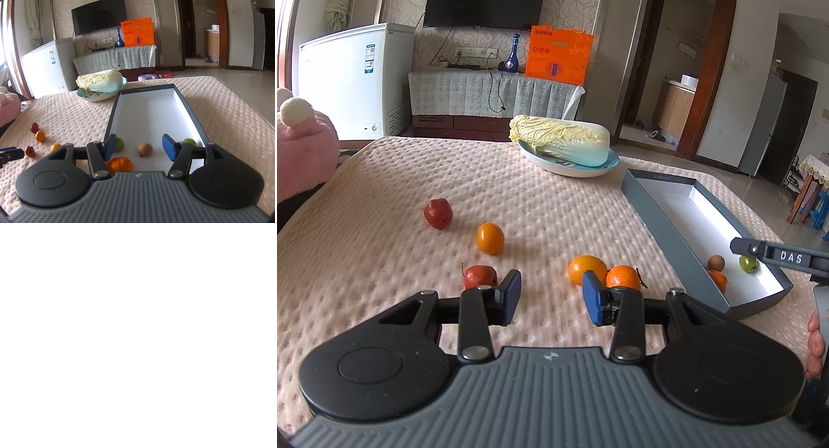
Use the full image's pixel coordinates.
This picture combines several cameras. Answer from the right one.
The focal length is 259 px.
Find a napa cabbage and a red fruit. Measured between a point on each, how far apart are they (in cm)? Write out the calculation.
Napa cabbage: at (560, 139), depth: about 47.9 cm
Red fruit: at (480, 276), depth: about 22.0 cm
Gap in the image plane: about 21.6 cm
Depth gap = 47.9 - 22.0 = 25.9 cm
Distance = sqrt(gap in the image plane^2 + depth gap^2) = sqrt(21.6^2 + 25.9^2) = 33.7 cm
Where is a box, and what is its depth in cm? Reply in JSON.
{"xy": [663, 214], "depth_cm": 34.1}
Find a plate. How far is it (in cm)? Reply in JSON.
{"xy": [570, 169], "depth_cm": 44.8}
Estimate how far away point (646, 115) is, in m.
3.118
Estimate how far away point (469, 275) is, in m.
0.221
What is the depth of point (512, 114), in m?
1.732
